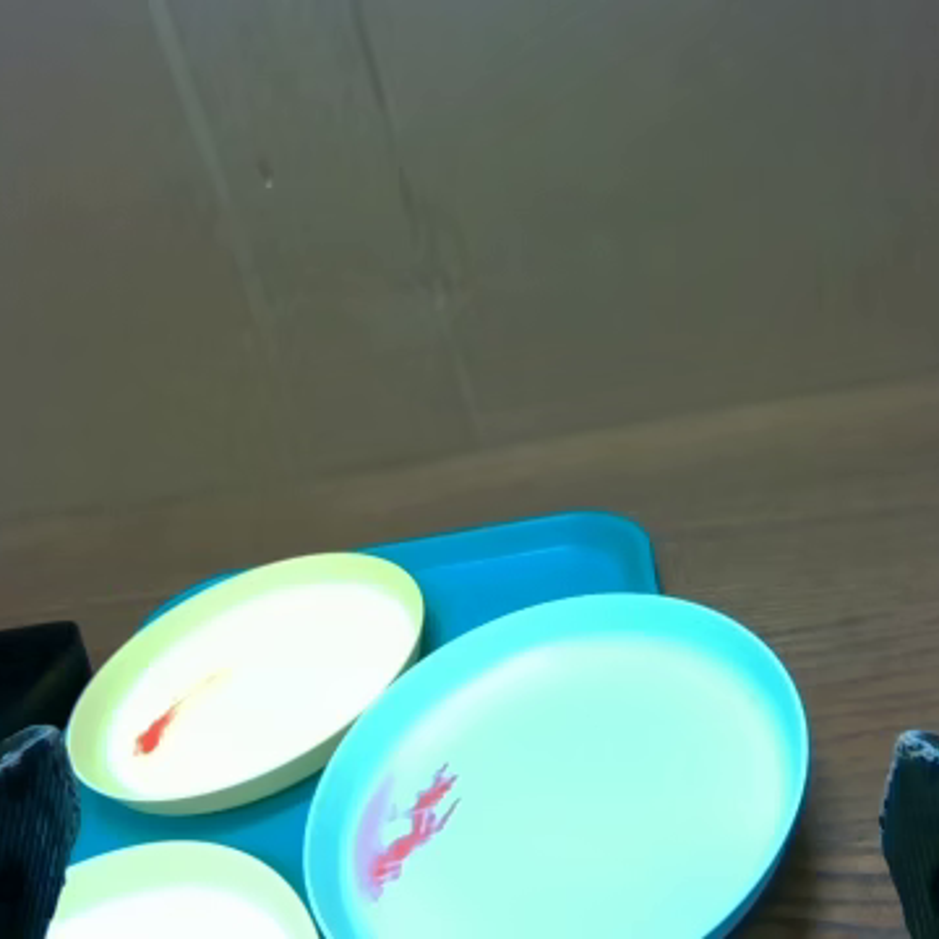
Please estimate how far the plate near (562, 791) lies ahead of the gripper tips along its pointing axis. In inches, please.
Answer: 6.7
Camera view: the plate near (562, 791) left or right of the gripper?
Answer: right
